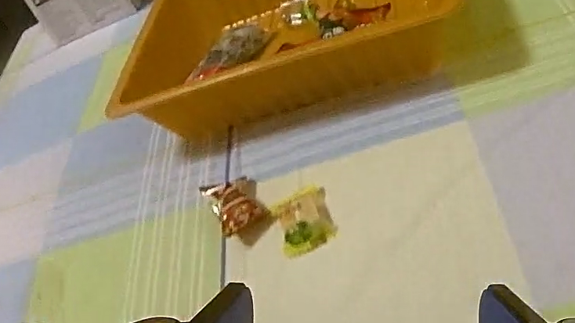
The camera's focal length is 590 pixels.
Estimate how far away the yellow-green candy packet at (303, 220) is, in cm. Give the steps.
True size: about 3.8 cm
Opposite edges: (293, 193), (315, 249)
Size in pixels = sqrt((315 - 293)^2 + (249 - 193)^2) = 60 px
Distance from the camera = focal length * true size / size in pixels = 590 * 3.8 / 60 = 37.4 cm
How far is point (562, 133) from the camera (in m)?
0.337
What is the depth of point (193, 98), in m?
0.404
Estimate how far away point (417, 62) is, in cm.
40.0
